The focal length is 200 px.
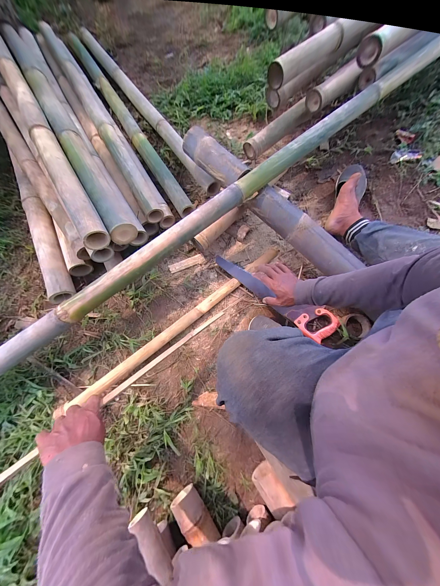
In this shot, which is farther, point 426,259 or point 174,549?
point 174,549

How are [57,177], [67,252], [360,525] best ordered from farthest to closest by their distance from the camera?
[67,252]
[57,177]
[360,525]

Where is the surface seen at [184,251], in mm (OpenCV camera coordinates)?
(-139, -162, 778)

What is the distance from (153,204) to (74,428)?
0.644 meters

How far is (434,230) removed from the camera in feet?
2.638

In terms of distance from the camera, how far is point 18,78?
78.6 cm

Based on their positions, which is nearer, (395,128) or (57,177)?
(57,177)

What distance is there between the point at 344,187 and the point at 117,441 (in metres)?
1.138

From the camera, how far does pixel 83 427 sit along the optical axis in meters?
0.329

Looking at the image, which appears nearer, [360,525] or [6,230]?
[360,525]

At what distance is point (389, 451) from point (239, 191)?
2.039 ft

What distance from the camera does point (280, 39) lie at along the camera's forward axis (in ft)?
4.470

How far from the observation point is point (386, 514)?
95 mm

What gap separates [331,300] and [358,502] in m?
0.427

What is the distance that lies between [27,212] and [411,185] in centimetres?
161.8

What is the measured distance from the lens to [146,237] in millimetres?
691

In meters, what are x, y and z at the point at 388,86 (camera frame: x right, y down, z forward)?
(0.596, -0.732, 0.710)

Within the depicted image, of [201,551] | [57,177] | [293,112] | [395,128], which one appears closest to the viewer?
[201,551]

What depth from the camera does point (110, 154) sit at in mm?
826

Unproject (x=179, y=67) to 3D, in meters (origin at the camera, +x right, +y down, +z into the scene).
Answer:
(-0.235, -1.305, 1.160)

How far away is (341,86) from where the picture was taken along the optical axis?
797mm

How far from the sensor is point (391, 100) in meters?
1.089

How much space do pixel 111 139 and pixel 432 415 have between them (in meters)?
1.123
